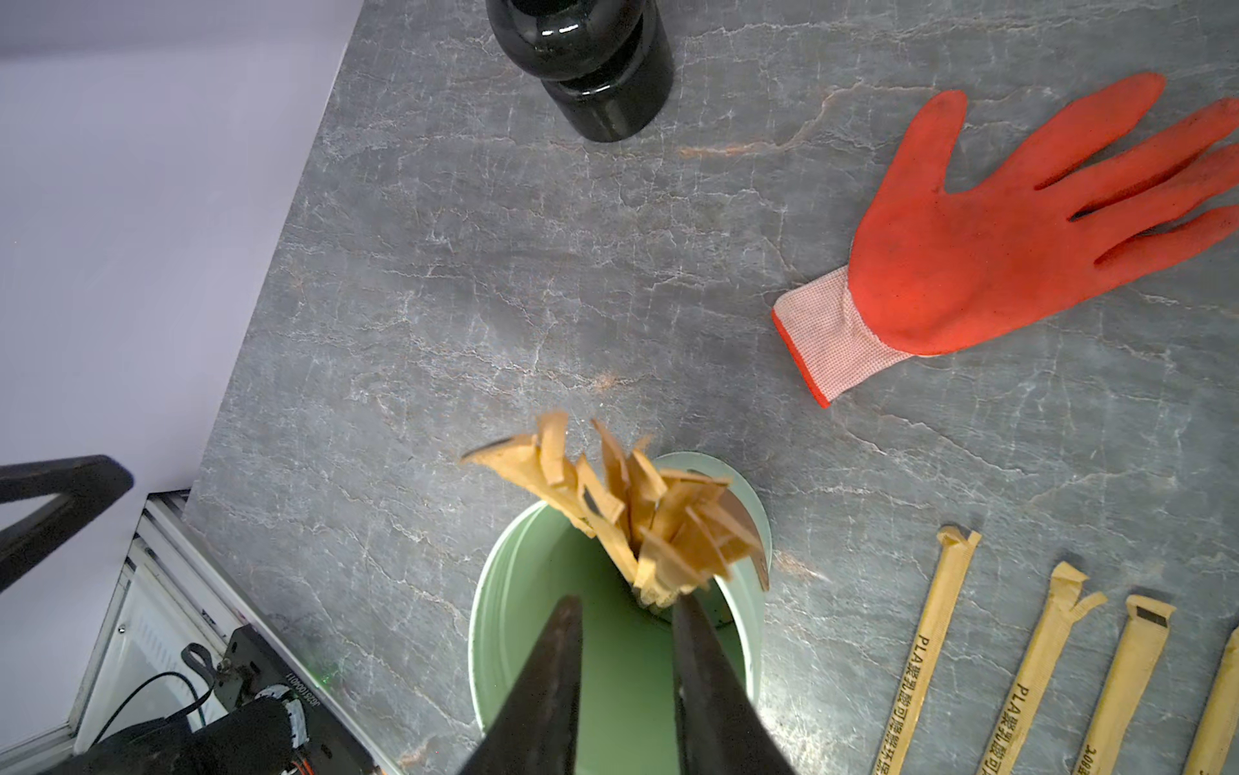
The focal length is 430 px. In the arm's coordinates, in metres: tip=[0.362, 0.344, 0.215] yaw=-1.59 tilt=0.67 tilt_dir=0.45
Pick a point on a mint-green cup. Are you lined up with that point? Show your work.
Mint-green cup: pixel (544, 563)
Going straight down, the gripper lands at: (729, 500)
Offset right in the image ≈ -0.071 m
Offset up in the image ≈ -0.016 m
Image right, in the arm's axes = (cos(yaw), sin(yaw)) = (cos(-1.59), sin(-1.59)) = (-0.019, -1.000)
Image up, in the arm's axes = (-sin(yaw), cos(yaw)) = (1.000, -0.019)
Move = offset right × image right + offset up × image up = -0.071 × (-0.019, -1.000) + (-0.016) × (1.000, -0.019) = (-0.015, 0.071) m
New position = tip + move = (0.362, 0.344) + (-0.015, 0.071) = (0.347, 0.415) m
Length of the move = √((-0.015)² + 0.071²) = 0.073 m
Lined up (within 0.02 m)? 0.073 ≥ 0.02, so no
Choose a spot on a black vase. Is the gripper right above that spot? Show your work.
Black vase: pixel (595, 50)
Going straight down, the gripper lands at: (729, 500)
Offset right in the image ≈ -0.060 m
Offset up in the image ≈ 0.242 m
Image right, in the arm's axes = (cos(yaw), sin(yaw)) = (cos(-1.59), sin(-1.59)) = (-0.019, -1.000)
Image up, in the arm's axes = (-sin(yaw), cos(yaw)) = (1.000, -0.019)
Move = offset right × image right + offset up × image up = -0.060 × (-0.019, -1.000) + 0.242 × (1.000, -0.019) = (0.243, 0.055) m
New position = tip + move = (0.362, 0.344) + (0.243, 0.055) = (0.605, 0.399) m
Length of the move = √(0.243² + 0.055²) = 0.249 m
Lined up (within 0.02 m)? 0.249 ≥ 0.02, so no
